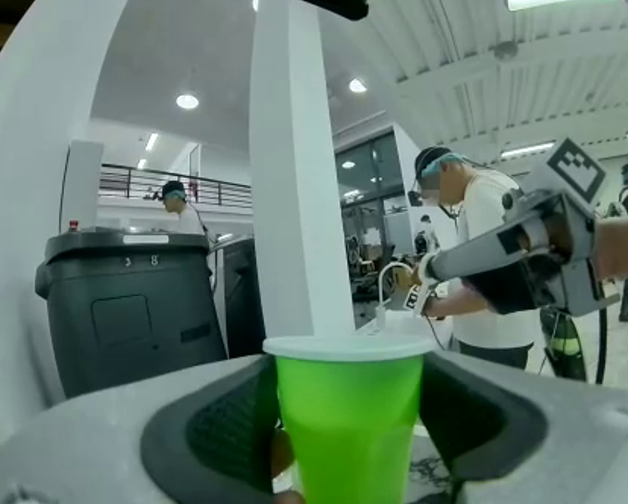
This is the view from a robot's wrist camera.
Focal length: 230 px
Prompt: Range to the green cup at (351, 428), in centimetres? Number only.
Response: 6.4

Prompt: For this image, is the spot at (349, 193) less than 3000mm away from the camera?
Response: no

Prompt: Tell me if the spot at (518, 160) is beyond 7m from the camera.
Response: no

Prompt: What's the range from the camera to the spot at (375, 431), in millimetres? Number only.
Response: 63

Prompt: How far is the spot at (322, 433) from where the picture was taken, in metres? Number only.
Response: 0.067

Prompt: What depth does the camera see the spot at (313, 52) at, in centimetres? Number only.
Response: 75.8

